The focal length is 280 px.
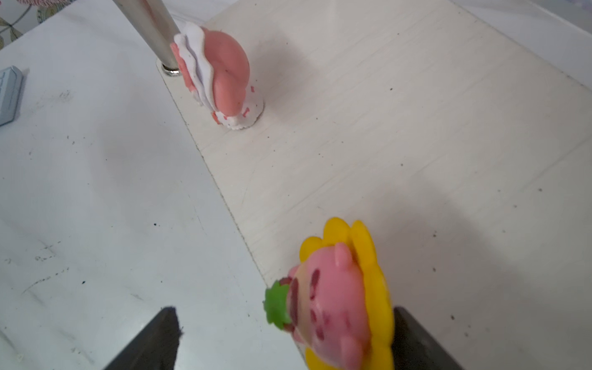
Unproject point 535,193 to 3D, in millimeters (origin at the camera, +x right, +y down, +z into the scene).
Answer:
(115, 3, 142)

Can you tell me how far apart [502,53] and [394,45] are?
0.061 meters

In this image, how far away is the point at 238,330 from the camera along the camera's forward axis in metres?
0.207

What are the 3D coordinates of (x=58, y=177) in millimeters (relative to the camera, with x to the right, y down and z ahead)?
(-254, -7, 285)

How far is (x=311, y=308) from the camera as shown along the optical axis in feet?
0.309

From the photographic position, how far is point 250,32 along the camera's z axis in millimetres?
215

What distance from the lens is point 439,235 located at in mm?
143

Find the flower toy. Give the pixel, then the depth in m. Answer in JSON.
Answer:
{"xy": [341, 307], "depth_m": 0.090}

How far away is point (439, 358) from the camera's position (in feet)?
0.252

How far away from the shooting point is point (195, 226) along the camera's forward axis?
0.239m

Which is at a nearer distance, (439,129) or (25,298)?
(439,129)

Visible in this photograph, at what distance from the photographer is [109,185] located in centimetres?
27.0

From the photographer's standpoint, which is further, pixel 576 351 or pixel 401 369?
pixel 576 351

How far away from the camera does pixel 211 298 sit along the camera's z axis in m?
0.218

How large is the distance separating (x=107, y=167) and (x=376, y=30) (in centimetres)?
27.8

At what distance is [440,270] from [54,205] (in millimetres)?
343

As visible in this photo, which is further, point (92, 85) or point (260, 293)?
point (92, 85)

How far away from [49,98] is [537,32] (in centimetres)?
52.6
